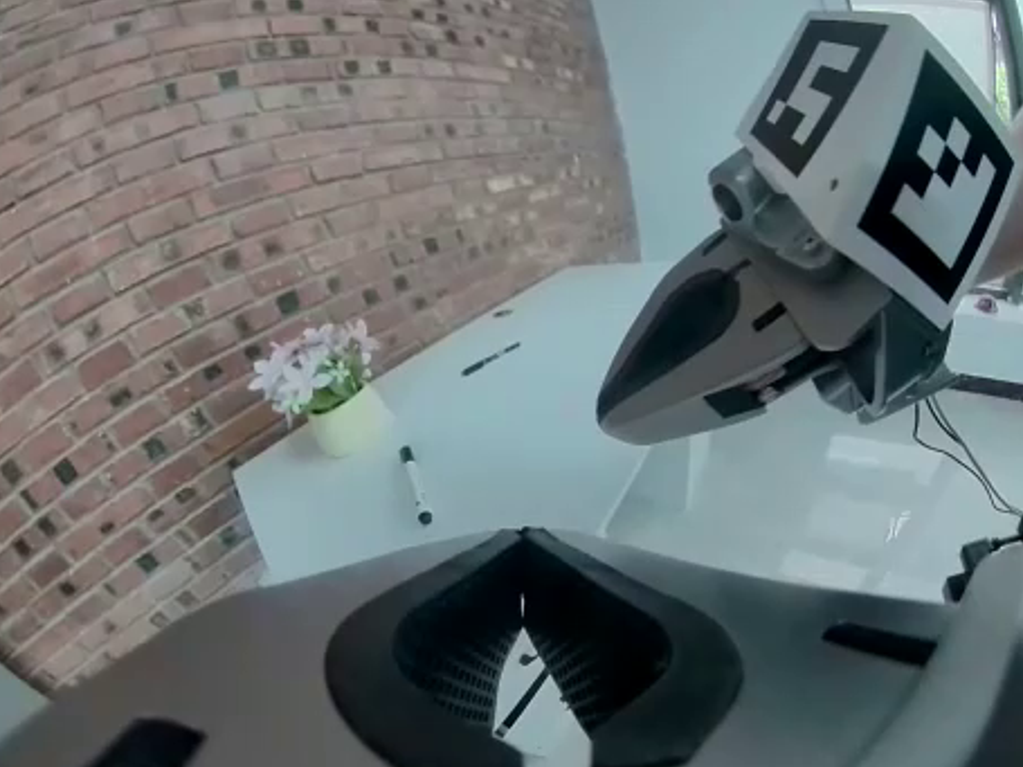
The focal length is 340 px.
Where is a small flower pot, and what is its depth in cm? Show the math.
Location: (356, 426)
Opposite edges: (317, 444), (386, 405)
Span in pixels = sqrt((386 - 317)^2 + (444 - 405)^2) = 79 px
Actual span ≈ 12.8 cm
Distance from the camera = focal length * actual span / span in pixels = 340 * 12.8 / 79 = 55.1 cm
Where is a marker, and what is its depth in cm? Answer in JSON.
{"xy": [405, 453], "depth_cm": 46.1}
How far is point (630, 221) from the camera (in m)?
1.730
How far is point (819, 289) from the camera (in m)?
0.090
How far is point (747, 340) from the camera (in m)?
0.112
